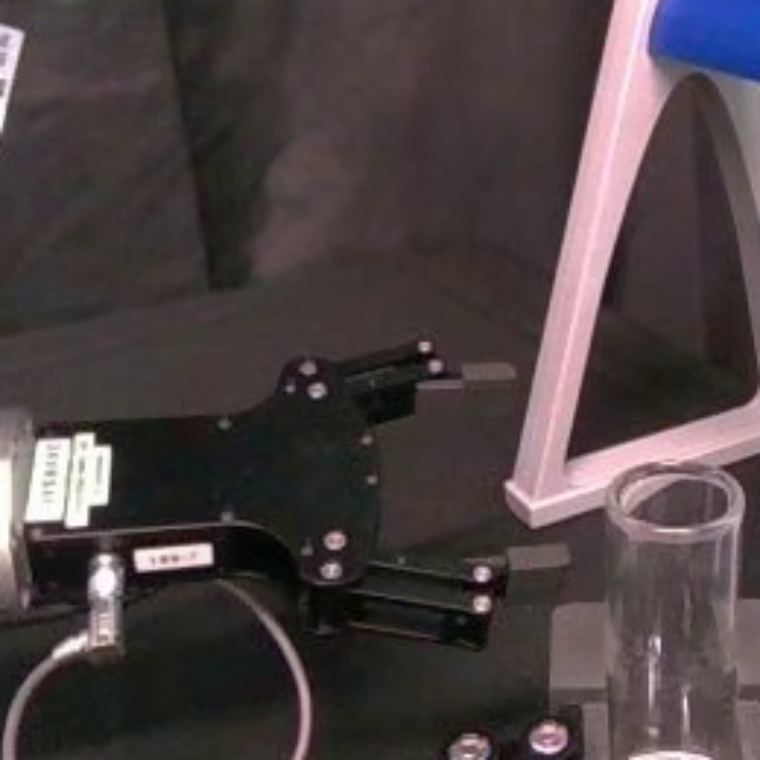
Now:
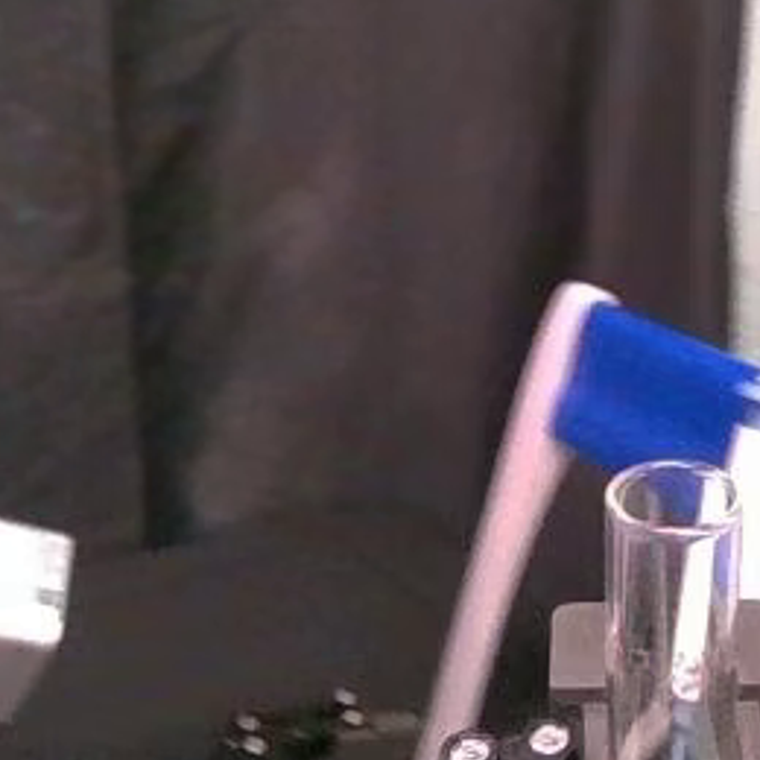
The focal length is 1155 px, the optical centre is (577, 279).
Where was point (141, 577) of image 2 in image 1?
[196, 315]
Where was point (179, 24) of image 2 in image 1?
out of view
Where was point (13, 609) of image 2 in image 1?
out of view
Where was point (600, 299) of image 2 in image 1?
out of view
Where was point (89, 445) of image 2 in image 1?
[133, 176]
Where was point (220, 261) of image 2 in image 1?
out of view
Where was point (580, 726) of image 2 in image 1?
on the gripper
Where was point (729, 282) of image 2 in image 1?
out of view
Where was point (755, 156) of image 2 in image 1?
out of view
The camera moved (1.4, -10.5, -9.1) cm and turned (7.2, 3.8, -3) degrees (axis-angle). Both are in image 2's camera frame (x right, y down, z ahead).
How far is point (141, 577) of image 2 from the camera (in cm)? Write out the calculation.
Match in image 1: (196, 315)
Lens distortion: small
With the camera's turn undone = (196, 315) rotated by (-7.2, -3.8, 3) degrees = (99, 441)
Parallax in y = 441 − 577 = -136 px
Pixels from centre = 441 − 279 = 162 px
Depth = (focal length × move down − pixels from centre × move ahead) / parallax = (1155 × (-10.5) − 162 × (-9.1)) / (-136) = (-12127.5 − (-1474.2)) / (-136) = -10653.3 / (-136) = 78.3 cm
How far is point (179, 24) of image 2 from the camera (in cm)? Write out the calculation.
Match in image 1: out of view, so can't triangulate
Depth by eye ≈ 73.7 cm
